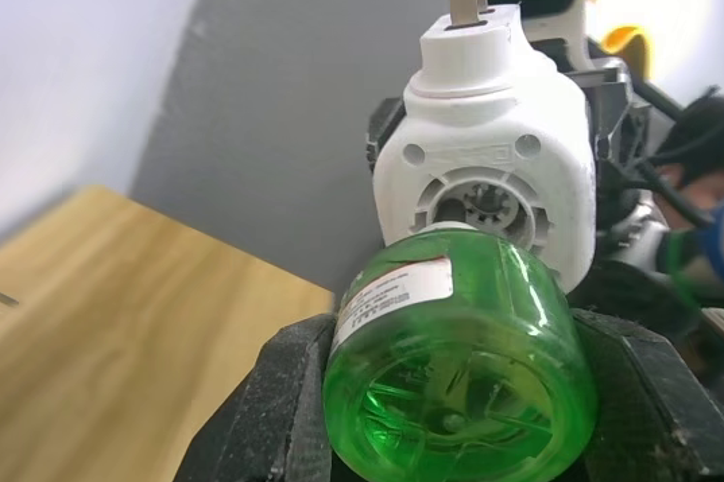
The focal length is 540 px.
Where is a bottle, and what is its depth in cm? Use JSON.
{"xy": [455, 362], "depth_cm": 7.9}
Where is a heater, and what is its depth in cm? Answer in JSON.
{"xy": [484, 171], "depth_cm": 12.1}
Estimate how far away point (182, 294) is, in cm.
49.6
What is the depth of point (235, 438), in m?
0.064
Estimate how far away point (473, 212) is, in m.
0.133
